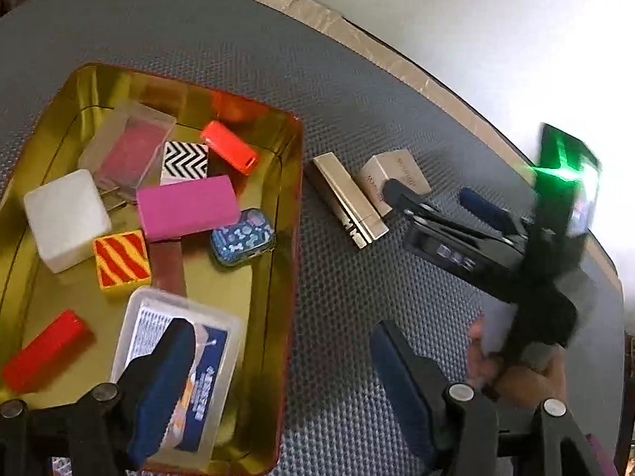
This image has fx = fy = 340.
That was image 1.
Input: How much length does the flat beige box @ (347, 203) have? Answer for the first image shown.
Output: 8.4 cm.
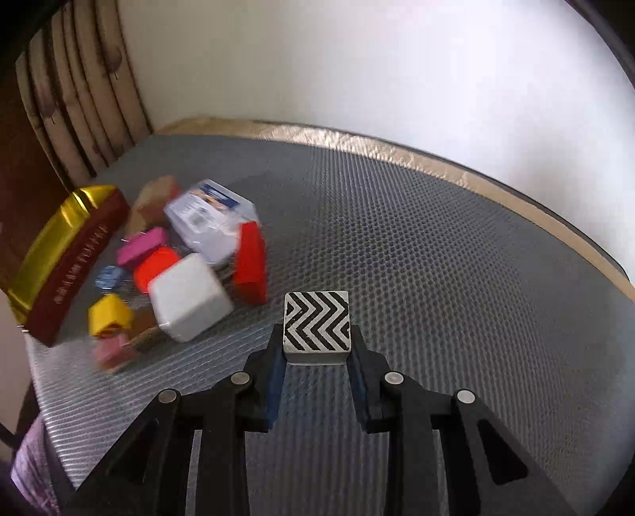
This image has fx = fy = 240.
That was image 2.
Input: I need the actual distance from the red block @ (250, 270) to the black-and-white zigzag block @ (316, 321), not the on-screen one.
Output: 7.7 cm.
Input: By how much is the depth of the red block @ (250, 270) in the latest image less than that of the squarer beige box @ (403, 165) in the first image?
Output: 10.8 cm.
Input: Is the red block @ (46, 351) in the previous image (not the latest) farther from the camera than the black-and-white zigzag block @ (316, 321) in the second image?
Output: Yes.
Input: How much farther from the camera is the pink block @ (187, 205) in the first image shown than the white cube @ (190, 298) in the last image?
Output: 5.0 cm.
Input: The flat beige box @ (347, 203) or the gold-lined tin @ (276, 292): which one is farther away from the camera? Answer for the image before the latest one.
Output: The flat beige box.
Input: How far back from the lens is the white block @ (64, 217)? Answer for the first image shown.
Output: 17.4 cm.
